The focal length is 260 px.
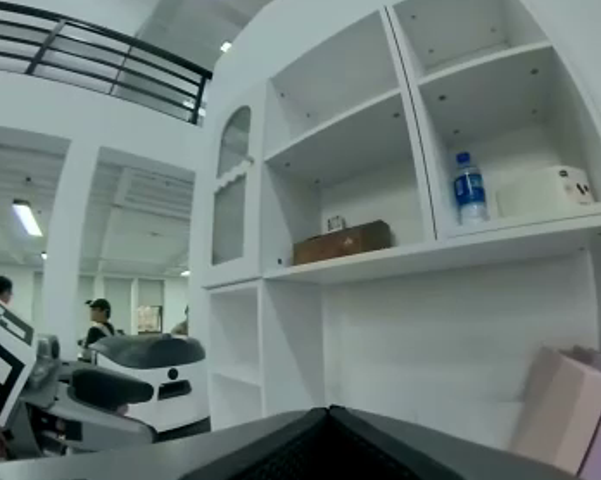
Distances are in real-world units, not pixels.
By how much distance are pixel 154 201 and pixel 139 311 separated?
2.242 meters

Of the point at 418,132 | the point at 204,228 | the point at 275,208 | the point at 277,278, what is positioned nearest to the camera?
the point at 418,132

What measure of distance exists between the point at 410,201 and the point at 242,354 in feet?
2.354

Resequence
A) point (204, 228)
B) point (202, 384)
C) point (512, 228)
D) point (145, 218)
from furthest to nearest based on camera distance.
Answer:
point (145, 218)
point (202, 384)
point (204, 228)
point (512, 228)

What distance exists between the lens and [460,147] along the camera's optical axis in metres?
0.583

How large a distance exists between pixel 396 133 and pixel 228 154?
0.538 m

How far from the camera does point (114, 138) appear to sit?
72.06 inches

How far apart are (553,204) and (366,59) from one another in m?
0.673

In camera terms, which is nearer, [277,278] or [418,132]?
[418,132]

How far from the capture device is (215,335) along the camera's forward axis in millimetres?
774

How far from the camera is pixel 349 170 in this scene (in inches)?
30.01

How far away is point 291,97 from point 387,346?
867 mm

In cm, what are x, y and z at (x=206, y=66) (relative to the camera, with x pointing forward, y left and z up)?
(320.2, 129.9, 235.8)

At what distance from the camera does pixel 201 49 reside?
3219 mm

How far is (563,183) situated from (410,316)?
1.537ft

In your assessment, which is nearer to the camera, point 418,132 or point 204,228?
point 418,132

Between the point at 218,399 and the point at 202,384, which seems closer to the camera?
the point at 218,399

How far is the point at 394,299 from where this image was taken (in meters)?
0.667

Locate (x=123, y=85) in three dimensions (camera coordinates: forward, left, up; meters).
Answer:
(2.220, 1.774, 1.566)

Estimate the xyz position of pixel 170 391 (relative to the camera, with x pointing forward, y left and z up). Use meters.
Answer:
(0.997, 0.601, -0.654)

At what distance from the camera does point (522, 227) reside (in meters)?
0.283

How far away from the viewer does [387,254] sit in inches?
16.35

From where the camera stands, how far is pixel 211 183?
89.4 centimetres
